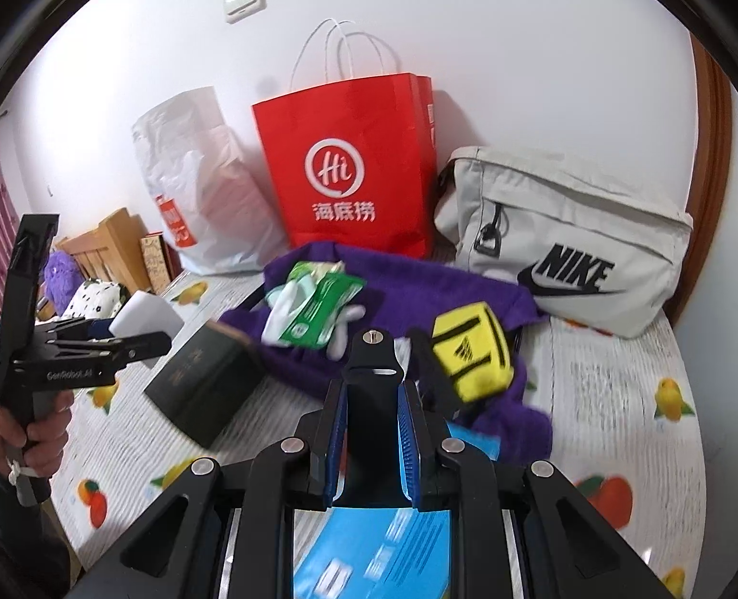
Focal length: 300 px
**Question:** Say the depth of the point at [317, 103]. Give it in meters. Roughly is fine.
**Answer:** 0.31

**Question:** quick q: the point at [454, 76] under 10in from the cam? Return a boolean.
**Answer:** false

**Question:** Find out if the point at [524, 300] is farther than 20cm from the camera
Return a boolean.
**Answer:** true

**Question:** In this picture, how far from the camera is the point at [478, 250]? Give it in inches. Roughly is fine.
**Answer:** 13

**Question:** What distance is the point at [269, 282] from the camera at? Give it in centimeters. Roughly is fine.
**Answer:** 39

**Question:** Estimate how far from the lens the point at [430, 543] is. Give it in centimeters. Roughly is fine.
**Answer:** 12

